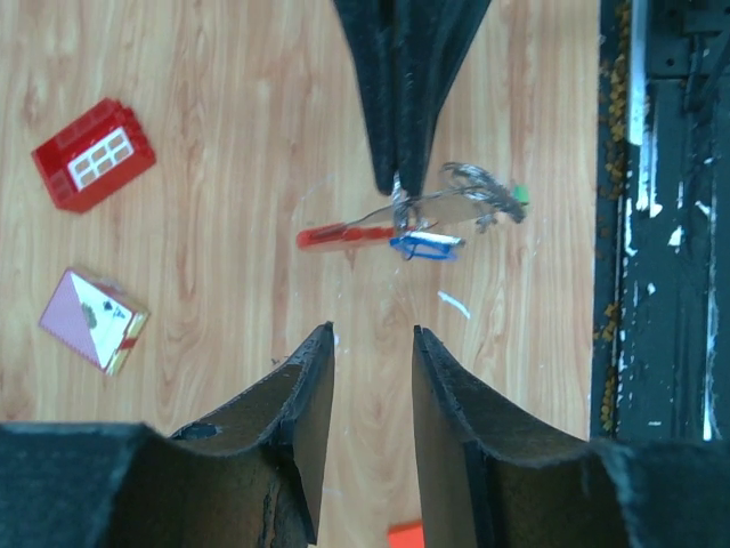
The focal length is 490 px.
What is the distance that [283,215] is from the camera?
0.45 meters

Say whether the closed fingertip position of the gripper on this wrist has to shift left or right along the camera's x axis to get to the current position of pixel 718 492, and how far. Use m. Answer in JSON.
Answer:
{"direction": "right", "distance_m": 0.021}

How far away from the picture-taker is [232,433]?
72mm

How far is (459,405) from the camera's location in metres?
0.09

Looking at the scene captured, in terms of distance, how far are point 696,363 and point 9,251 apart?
647 millimetres

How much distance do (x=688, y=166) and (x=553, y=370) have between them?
19.3 cm

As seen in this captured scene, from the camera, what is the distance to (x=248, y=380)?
450 millimetres

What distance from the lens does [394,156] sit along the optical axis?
13.6 centimetres

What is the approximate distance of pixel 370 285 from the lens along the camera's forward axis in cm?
43.1

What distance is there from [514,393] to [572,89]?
0.836 ft

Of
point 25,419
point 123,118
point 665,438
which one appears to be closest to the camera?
point 665,438

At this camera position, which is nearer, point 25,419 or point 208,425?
point 208,425

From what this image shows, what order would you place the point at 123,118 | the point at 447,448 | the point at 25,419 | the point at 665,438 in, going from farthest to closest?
1. the point at 25,419
2. the point at 123,118
3. the point at 665,438
4. the point at 447,448

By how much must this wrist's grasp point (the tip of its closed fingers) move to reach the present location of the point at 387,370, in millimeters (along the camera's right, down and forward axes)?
(17, 64, 274)

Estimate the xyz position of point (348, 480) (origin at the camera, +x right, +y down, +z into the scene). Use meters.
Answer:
(-0.014, 0.178, 0.425)

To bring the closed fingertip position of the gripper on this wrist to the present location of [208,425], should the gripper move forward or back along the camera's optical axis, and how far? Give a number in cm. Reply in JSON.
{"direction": "back", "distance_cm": 7.2}

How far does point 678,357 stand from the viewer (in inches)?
14.72

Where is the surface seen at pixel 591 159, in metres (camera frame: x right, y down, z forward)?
(0.185, -0.094, 0.397)

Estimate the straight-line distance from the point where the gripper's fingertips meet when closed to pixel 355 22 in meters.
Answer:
0.09

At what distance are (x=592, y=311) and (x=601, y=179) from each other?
11.2cm

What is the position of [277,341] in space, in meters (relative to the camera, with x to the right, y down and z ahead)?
(-0.078, 0.061, 0.446)

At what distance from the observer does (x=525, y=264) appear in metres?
0.40

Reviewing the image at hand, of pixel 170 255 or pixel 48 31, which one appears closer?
pixel 170 255

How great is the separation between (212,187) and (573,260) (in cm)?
32.9

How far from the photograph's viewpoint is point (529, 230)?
40.5cm

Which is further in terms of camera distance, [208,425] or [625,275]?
[625,275]

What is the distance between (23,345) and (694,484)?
60.4 cm
